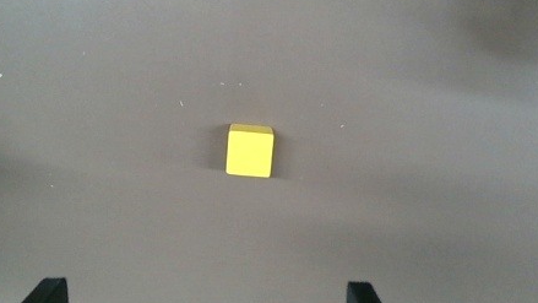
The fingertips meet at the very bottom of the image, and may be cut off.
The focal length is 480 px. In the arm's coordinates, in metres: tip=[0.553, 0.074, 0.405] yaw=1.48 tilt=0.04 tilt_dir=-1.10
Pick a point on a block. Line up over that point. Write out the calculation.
Block: pixel (251, 151)
Going straight down, the gripper lands at: (241, 128)
Offset right in the picture ~ 0.010 m
Offset up in the picture ~ -0.024 m
Picture right, in the arm's axes = (cos(yaw), sin(yaw)) = (cos(1.48), sin(1.48)) = (0.091, 0.996)
Picture up, in the arm's axes = (-sin(yaw), cos(yaw)) = (-0.996, 0.091)
Move = offset right * picture right + offset up * picture up = 0.010 * (0.091, 0.996) + (-0.024) * (-0.996, 0.091) = (0.025, 0.008) m
New position = tip + move = (0.553, 0.074) + (0.025, 0.008) = (0.578, 0.082) m
Length of the move = sqrt(0.025**2 + 0.008**2) = 0.026 m
Lined up before the move (within 0.02 m)? 0.026 >= 0.02, so no
